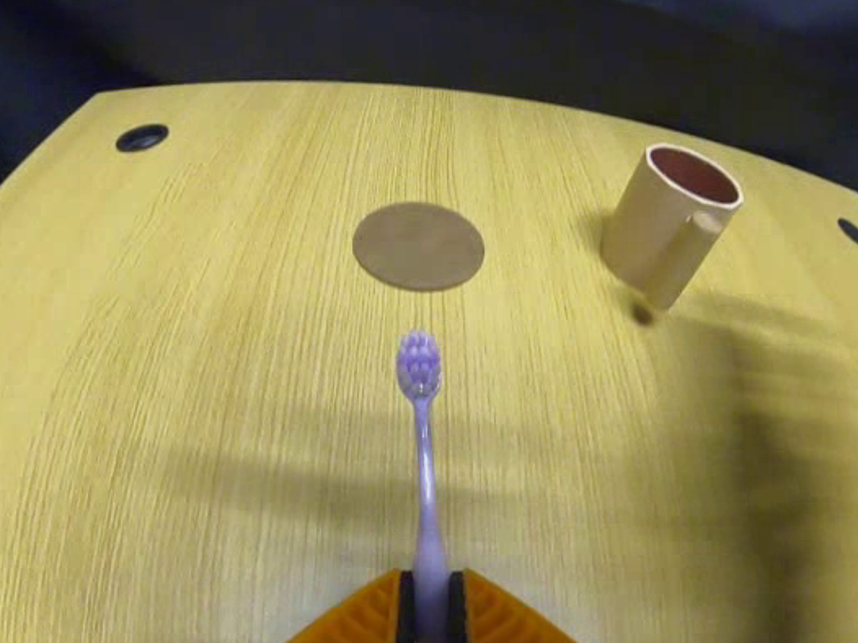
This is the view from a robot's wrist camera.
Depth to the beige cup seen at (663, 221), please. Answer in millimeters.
~297 mm

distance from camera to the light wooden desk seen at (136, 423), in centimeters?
~24.8 cm

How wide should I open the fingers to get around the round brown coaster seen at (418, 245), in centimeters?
~9.0 cm

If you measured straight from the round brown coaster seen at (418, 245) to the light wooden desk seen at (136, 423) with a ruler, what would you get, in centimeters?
~22.1 cm

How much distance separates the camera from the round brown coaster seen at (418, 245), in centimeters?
~34.7 cm

